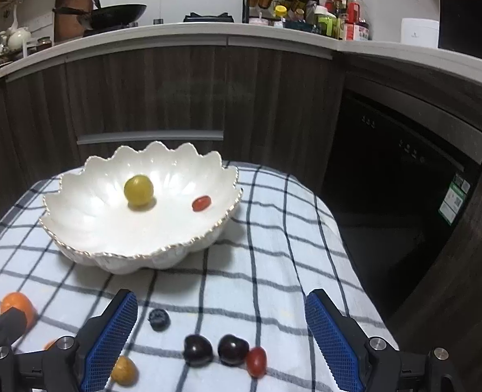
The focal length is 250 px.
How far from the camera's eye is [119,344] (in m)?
0.080

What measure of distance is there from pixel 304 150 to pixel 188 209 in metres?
0.670

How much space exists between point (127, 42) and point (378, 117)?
0.797m

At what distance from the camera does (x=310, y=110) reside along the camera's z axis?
84.4cm

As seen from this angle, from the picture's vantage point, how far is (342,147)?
80.4 cm

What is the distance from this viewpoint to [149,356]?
18.6 centimetres

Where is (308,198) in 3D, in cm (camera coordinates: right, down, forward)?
(11.7, 0.3, 43.2)

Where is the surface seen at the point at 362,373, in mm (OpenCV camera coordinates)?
(41, 55, 59)

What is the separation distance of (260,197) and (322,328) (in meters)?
0.336

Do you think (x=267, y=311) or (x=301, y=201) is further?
(x=301, y=201)

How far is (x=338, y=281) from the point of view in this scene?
27.6 centimetres

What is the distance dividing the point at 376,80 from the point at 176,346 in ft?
2.398

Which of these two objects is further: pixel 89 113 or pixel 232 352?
pixel 89 113

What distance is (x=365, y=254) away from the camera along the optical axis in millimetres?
641

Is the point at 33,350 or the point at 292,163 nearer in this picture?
the point at 33,350

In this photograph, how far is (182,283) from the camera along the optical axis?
26.8 centimetres

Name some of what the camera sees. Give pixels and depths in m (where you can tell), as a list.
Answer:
- black dishwasher [400,188]: 0.498 m
- white canister [419,32]

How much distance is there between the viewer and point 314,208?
40.7 centimetres
